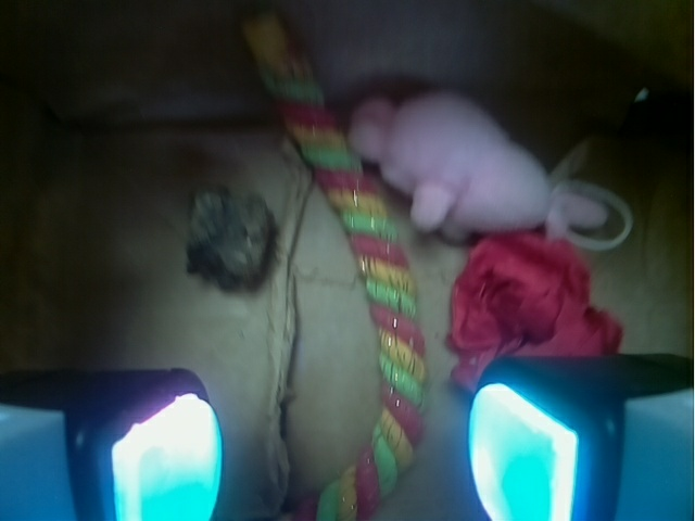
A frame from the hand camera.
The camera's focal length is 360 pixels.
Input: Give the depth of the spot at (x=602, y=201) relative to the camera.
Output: 141 mm
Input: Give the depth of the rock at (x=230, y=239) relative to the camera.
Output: 120 mm
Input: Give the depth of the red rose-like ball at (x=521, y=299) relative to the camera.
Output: 111 mm
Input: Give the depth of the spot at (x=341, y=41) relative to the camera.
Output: 129 mm
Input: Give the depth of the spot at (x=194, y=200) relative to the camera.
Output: 120 mm
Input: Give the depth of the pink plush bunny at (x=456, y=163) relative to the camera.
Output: 126 mm
